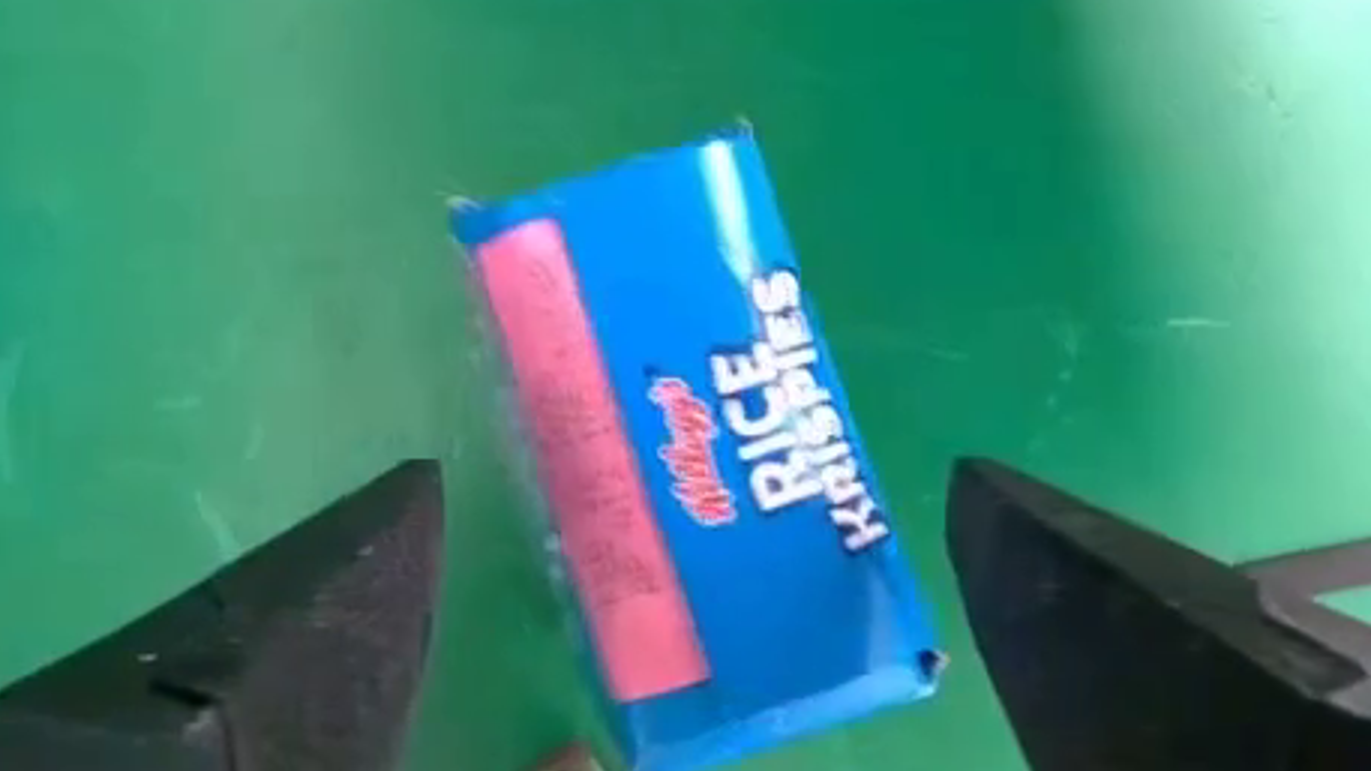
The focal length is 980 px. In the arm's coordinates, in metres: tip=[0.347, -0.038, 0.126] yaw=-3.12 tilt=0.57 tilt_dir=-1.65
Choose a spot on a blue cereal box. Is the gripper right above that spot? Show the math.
Blue cereal box: pixel (724, 526)
Spot straight below the gripper: (722, 514)
Gap right in the picture ≈ 0.000 m
Gap up in the picture ≈ -0.001 m
Picture right, in the arm's axes = (cos(yaw), sin(yaw)) = (cos(-3.12), sin(-3.12)) = (-1.000, -0.022)
Picture up, in the arm's axes = (-sin(yaw), cos(yaw)) = (0.022, -1.000)
Move = gap right × picture right + gap up × picture up = 0.000 × (-1.000, -0.022) + (-0.001) × (0.022, -1.000) = (0.000, 0.001) m
New position = tip + move = (0.347, -0.038) + (0.000, 0.001) = (0.347, -0.037) m
Distance to move = √(0.000² + 0.001²) = 0.001 m
Lined up (within 0.02 m)? 0.001 < 0.02, so yes
